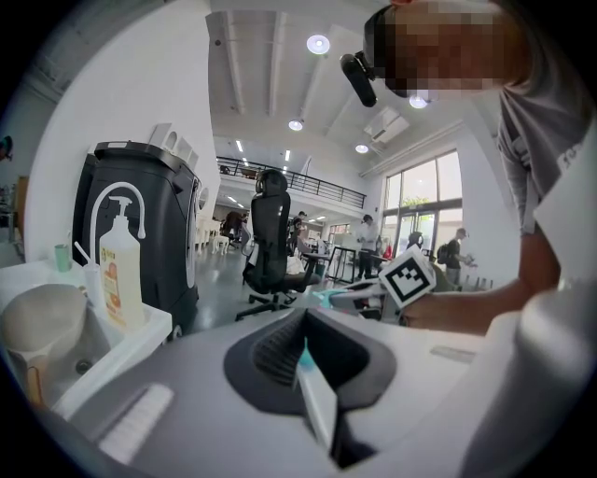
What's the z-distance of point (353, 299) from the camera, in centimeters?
The camera is 24.2 centimeters from point (353, 299).
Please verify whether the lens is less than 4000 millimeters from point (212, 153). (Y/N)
Y
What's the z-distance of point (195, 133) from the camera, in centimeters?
The depth is 179.2 centimeters.
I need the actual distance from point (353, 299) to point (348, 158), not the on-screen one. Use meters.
It's about 7.545 meters.
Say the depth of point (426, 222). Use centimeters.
That's 387.5 centimeters.
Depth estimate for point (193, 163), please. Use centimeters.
Close to 195.7 centimeters.
